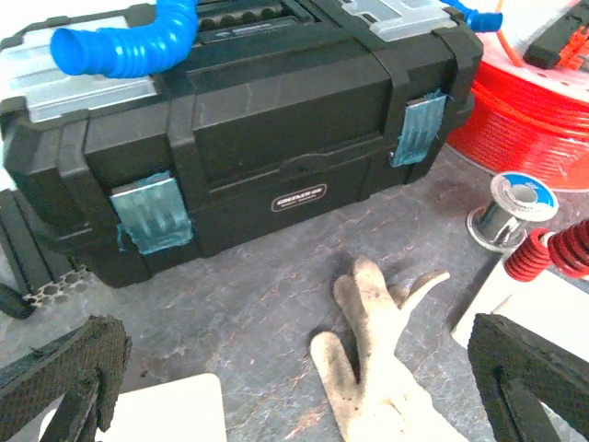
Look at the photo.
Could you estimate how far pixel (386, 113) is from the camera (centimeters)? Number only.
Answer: 31.8
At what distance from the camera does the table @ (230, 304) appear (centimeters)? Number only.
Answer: 35.3
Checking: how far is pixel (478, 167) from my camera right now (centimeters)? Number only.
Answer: 47.8
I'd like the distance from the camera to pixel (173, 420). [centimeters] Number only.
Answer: 23.1
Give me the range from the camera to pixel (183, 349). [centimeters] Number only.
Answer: 32.5
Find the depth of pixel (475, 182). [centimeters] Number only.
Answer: 46.3
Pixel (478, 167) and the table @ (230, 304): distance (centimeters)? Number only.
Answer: 36.6
